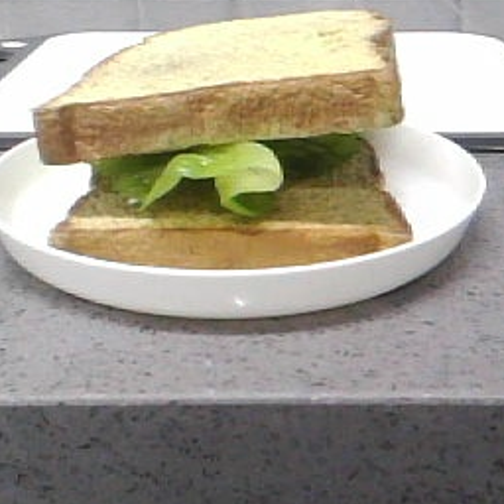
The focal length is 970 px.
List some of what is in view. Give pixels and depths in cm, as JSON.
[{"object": "green lettuce leaf", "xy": [146, 178], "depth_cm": 31.6}, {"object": "white round plate", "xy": [22, 197], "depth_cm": 37.1}]
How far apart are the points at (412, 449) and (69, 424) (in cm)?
9.3
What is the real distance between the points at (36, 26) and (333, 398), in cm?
67.9
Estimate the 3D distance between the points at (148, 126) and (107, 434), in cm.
9.5
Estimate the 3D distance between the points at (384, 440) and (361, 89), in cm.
10.2
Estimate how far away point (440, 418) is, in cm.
26.0
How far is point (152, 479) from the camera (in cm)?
26.7
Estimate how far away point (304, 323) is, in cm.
29.4
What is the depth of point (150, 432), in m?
0.26
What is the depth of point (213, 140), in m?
0.30
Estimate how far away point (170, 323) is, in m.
0.29
